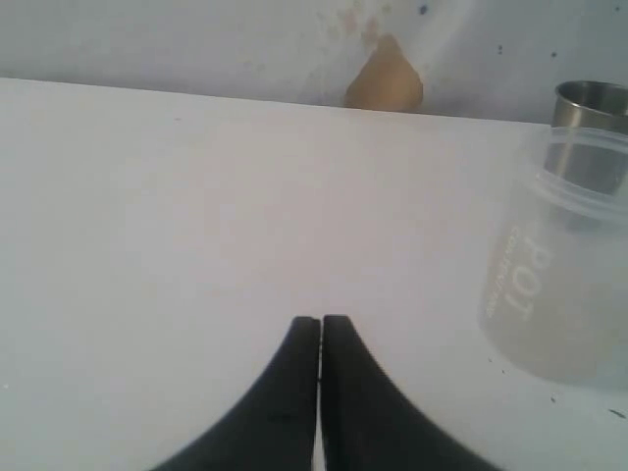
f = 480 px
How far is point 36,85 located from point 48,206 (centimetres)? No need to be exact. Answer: Roughly 35 centimetres
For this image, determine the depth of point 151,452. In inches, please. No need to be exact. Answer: Roughly 10 inches
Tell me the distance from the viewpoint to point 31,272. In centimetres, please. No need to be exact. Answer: Roughly 37 centimetres
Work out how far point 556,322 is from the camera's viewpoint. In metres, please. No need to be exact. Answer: Roughly 0.29 metres
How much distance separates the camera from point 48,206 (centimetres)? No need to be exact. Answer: Roughly 44 centimetres
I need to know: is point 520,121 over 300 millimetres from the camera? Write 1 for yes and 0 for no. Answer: 1
